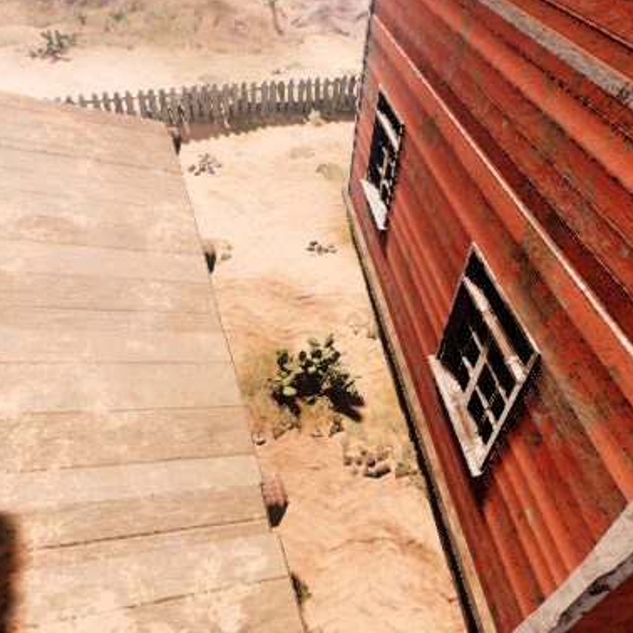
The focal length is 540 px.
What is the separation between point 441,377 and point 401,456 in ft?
6.06

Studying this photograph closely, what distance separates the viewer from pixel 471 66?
4777mm

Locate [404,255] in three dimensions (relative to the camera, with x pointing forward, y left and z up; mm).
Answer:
(6788, -1131, 764)

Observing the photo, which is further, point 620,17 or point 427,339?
point 427,339

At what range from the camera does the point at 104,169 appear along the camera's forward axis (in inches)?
165

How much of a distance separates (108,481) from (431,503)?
16.2 feet

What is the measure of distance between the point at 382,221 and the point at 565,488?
4.96 metres

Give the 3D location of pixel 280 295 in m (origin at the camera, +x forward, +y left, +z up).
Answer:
(9.20, 0.59, 0.34)

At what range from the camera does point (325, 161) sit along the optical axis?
41.5 feet

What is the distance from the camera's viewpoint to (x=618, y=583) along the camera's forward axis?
10.2ft

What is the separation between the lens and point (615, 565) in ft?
9.61

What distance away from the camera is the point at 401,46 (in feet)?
22.4

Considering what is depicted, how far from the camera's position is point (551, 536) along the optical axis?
360 cm

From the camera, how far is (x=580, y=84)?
10.7 feet

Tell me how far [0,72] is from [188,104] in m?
5.66

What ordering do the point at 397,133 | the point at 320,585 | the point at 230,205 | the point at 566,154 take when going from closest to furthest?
the point at 566,154 → the point at 320,585 → the point at 397,133 → the point at 230,205

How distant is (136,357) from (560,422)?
268 cm

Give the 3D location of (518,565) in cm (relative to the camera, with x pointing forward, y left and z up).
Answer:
(403, -158, -195)

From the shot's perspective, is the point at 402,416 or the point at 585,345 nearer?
the point at 585,345

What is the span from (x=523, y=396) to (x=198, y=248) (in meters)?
2.59

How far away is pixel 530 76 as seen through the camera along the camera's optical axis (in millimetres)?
3827

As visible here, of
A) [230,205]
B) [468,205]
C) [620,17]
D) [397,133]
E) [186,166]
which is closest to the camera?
[620,17]

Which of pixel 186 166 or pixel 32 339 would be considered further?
pixel 186 166
